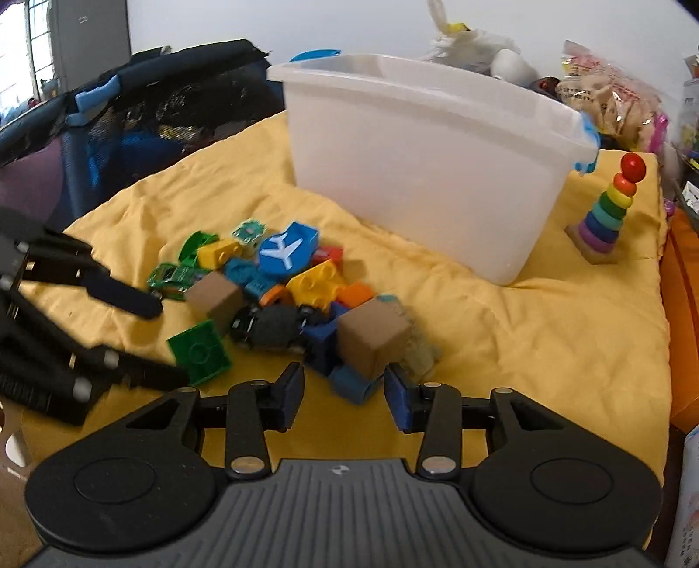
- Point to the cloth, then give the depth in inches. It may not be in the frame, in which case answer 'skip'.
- x=503, y=332, 8.4 inches
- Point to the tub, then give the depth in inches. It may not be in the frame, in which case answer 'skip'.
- x=420, y=175, 8.8 inches
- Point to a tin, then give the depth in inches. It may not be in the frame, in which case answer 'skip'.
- skip
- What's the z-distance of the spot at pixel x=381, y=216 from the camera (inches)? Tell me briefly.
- The z-distance from the camera to the spot at pixel x=381, y=216 is 10.7 inches.
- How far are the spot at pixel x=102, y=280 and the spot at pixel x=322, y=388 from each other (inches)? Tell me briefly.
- The distance from the spot at pixel x=102, y=280 to the spot at pixel x=322, y=388 is 5.6 inches.
